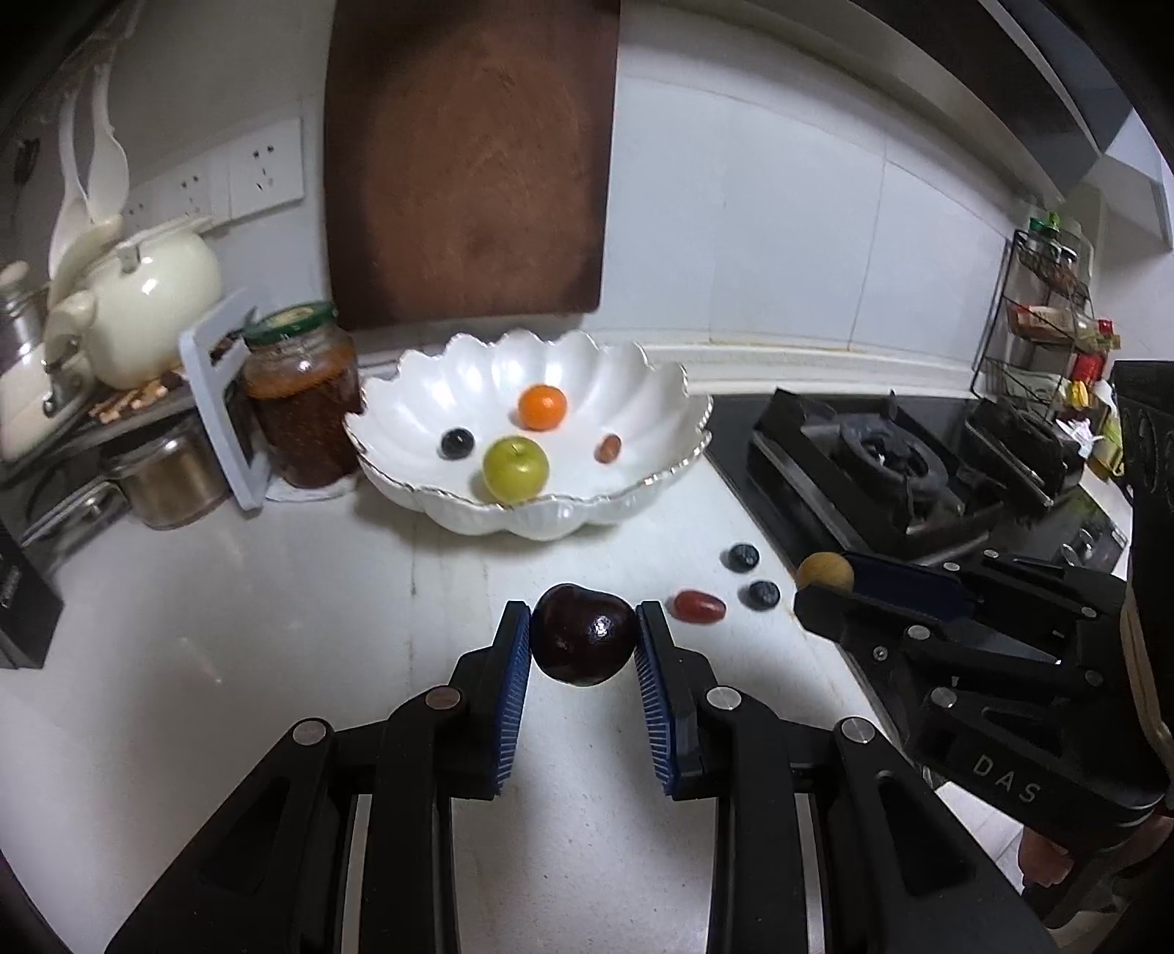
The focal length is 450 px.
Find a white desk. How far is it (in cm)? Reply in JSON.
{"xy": [221, 624], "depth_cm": 22.9}
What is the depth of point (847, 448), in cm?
34.1
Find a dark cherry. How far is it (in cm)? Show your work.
Position in the image: (584, 635)
Edge pixels: (569, 684), (594, 590)
Span in pixels = sqrt((594 - 569)^2 + (684 - 590)^2) = 97 px
Real span: about 2.5 cm
Depth = focal length * real span / span in pixels = 450 * 2.5 / 97 = 11.6 cm
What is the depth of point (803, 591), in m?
0.135
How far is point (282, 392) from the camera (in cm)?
27.3
